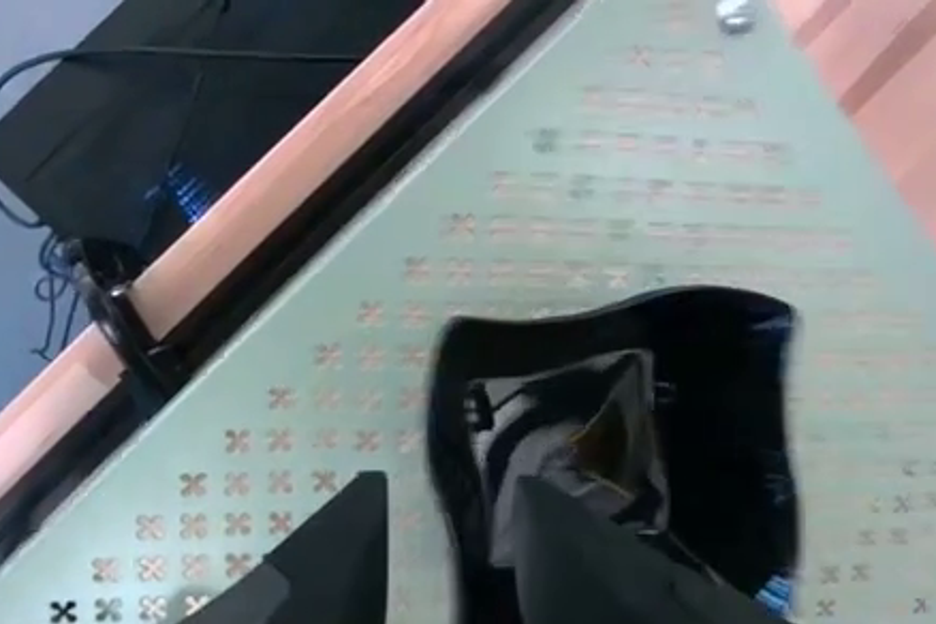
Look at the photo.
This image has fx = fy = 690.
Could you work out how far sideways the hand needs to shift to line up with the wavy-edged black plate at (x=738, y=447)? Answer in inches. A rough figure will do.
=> 3 inches right, approximately.
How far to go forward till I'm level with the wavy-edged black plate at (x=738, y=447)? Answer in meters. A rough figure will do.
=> About 0.05 meters along the axis.
